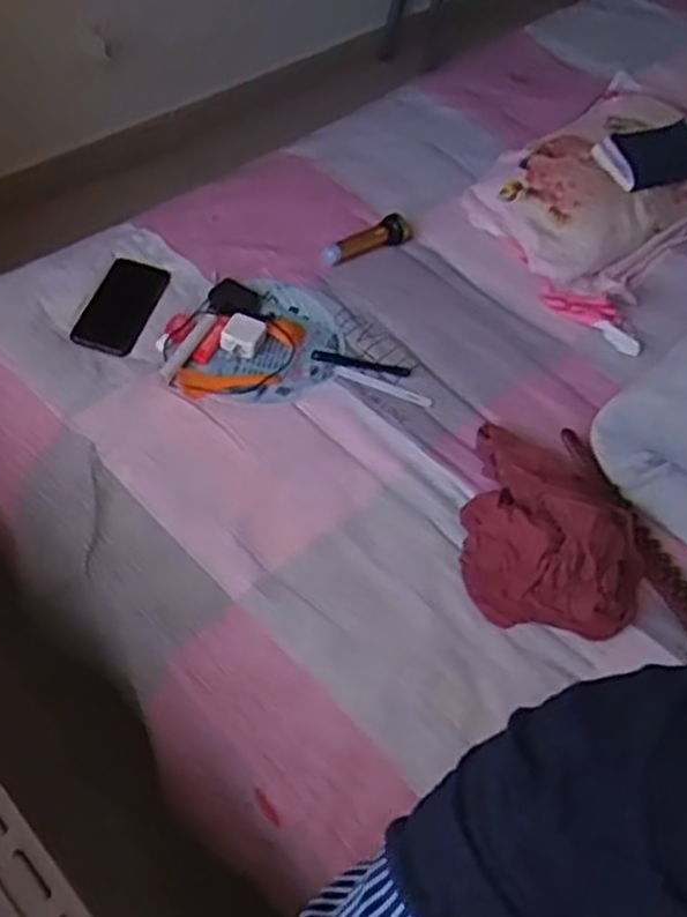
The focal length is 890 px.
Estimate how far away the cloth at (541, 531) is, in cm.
97.1
